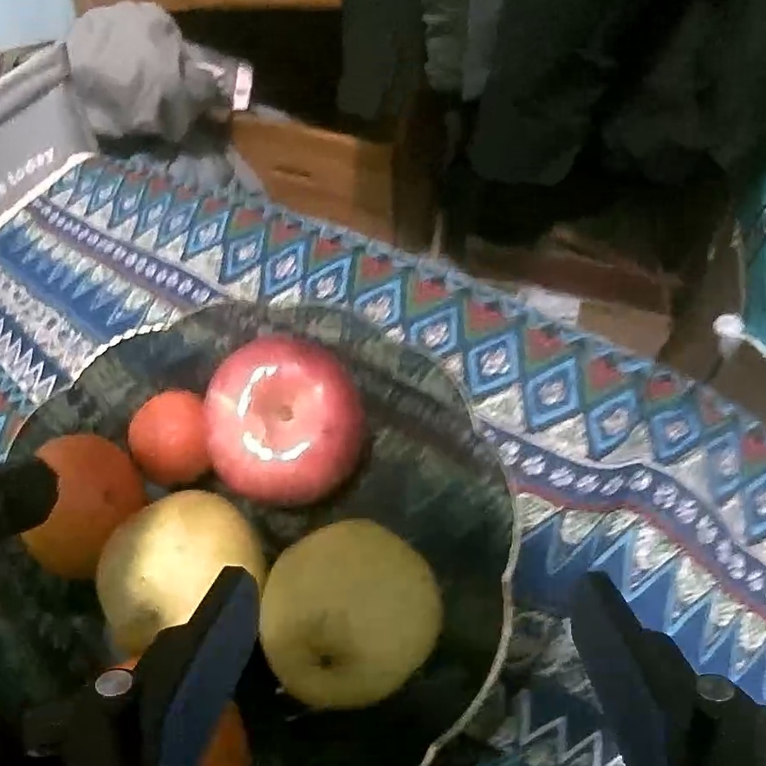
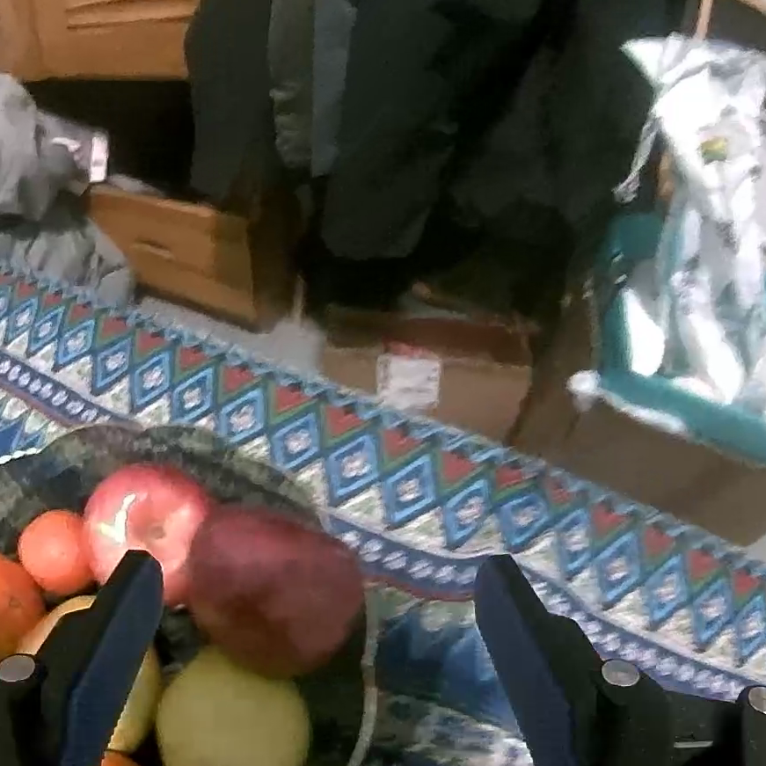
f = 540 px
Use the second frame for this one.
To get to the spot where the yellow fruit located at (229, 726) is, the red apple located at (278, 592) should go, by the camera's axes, 2 centimetres to the left, 5 centimetres down and 1 centimetre back.
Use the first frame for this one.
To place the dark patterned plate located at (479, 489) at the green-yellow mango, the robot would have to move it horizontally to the left in the image.
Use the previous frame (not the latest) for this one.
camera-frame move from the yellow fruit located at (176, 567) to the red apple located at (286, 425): 3 centimetres to the right, 5 centimetres up and 4 centimetres forward
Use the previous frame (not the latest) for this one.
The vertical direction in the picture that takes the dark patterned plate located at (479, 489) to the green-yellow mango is down.
